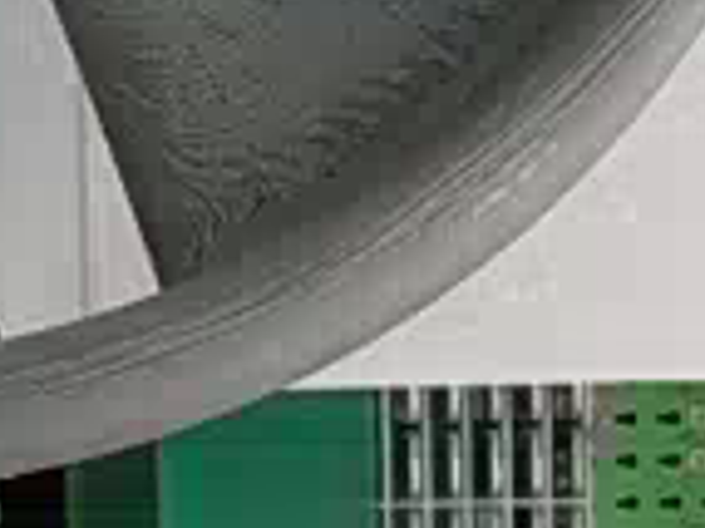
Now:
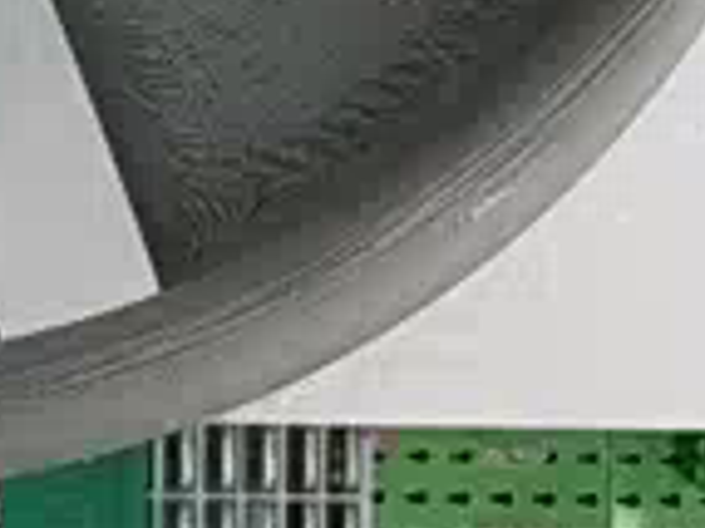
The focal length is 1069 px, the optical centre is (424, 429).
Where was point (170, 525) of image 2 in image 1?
out of view
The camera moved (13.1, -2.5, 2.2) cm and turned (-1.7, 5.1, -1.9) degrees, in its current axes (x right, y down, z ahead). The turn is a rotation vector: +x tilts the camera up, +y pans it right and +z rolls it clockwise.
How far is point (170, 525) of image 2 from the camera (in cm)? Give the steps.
In image 1: out of view, so can't triangulate
Estimated depth ≈ 108.9 cm
